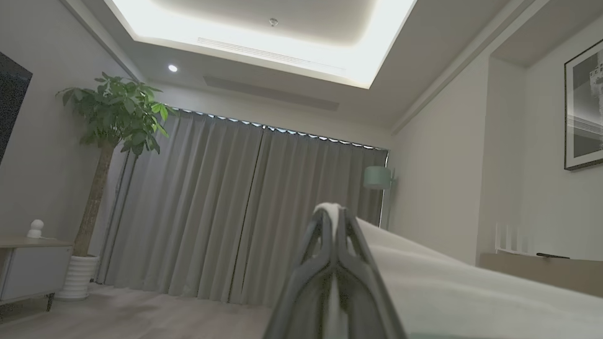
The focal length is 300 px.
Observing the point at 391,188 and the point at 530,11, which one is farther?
the point at 391,188

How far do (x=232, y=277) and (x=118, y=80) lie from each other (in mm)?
2165

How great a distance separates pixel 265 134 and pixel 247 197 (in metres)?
0.784

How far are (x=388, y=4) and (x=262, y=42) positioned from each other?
1.219 m

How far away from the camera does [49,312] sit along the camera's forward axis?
7.023 feet

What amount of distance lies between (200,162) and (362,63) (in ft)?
6.773

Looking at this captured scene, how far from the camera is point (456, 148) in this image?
2.073 m

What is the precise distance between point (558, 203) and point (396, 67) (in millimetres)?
1702

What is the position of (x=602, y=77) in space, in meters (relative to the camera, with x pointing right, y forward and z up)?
(1.431, 1.302, 0.451)

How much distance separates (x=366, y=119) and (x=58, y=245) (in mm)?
3144

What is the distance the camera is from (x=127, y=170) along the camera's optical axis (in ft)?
11.547

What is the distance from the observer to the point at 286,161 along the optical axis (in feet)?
11.952

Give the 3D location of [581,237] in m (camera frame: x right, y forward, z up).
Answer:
(1.308, 1.246, -0.314)

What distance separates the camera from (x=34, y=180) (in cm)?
232.9

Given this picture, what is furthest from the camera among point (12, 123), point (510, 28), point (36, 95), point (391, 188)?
point (391, 188)

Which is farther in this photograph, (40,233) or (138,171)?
(138,171)

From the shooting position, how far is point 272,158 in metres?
3.644

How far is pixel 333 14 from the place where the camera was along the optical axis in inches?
92.54

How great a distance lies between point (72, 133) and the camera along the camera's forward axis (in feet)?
8.784

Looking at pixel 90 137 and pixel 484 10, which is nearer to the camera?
pixel 484 10

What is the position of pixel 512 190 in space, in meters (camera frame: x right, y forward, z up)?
(1.267, 1.691, -0.122)

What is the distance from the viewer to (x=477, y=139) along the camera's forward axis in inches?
72.30

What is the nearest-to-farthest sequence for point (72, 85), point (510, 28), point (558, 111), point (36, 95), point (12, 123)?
point (558, 111) < point (510, 28) < point (12, 123) < point (36, 95) < point (72, 85)
